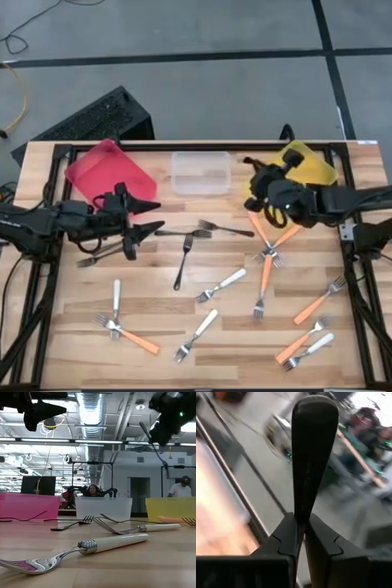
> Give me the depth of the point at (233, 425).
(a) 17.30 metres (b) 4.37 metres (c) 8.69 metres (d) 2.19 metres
d
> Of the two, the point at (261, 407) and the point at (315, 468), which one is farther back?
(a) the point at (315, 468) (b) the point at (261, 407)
b
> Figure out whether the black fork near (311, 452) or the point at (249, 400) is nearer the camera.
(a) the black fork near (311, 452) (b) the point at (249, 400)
a
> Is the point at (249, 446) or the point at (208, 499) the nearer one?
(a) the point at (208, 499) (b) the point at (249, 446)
a
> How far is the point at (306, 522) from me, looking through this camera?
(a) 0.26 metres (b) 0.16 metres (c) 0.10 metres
c
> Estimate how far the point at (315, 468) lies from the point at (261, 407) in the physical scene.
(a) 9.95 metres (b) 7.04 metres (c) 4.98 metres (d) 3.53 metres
d
